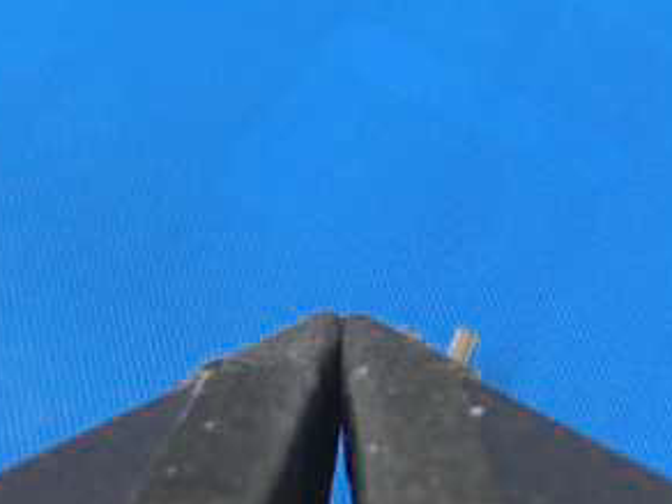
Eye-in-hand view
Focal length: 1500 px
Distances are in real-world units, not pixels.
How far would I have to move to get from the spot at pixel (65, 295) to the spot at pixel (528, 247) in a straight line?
99 millimetres
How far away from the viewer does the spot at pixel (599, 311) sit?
312 millimetres
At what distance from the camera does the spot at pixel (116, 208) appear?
306 millimetres
